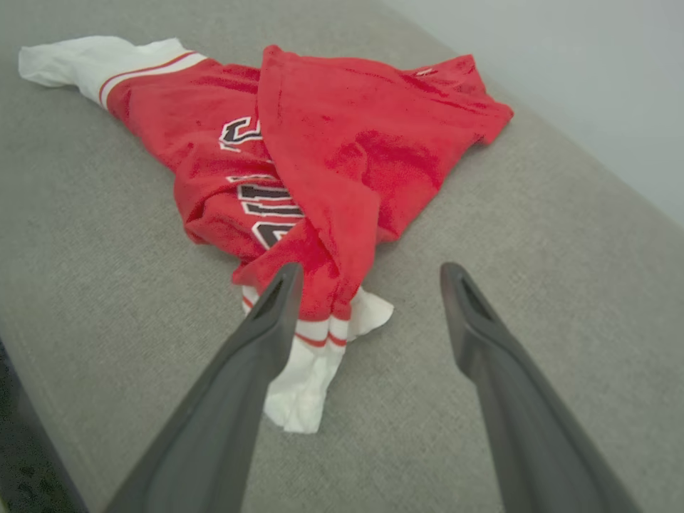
**Question:** Quick one: depth of the surface at (98, 447)? Round it.
**Answer:** The camera is 8 in from the surface at (98, 447).

**Question:** Estimate the distance from the camera to the surface at (664, 431). Round it.
**Answer:** Its depth is about 8 in.

**Question:** Does the surface at (547, 99) lie farther from the camera than the surface at (592, 23)?
**Answer:** yes

**Question:** Tell me the depth offset from the surface at (139, 130) to the surface at (491, 47). Round it.
**Answer:** The surface at (491, 47) is 12 in farther back.

**Question:** Next, the distance between the surface at (139, 130) and the surface at (612, 94). Round it.
**Answer:** I'd say 22 in.

**Question:** Find the distance between the surface at (612, 94) and the camera. Round it.
**Answer:** Looks like 17 in.

